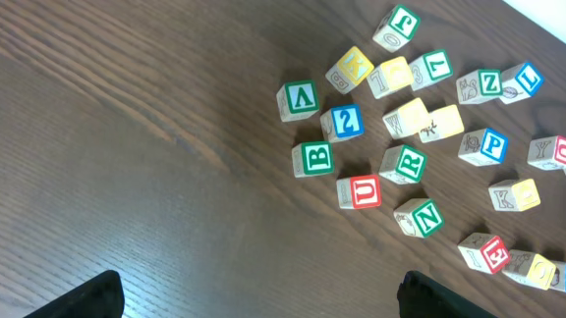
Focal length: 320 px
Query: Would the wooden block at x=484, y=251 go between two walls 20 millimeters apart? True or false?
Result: false
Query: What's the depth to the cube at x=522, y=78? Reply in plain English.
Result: The cube at x=522, y=78 has a depth from the camera of 351 millimeters.
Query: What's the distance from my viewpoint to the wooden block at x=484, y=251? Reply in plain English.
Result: Seen from the camera, the wooden block at x=484, y=251 lies at a depth of 325 millimeters.
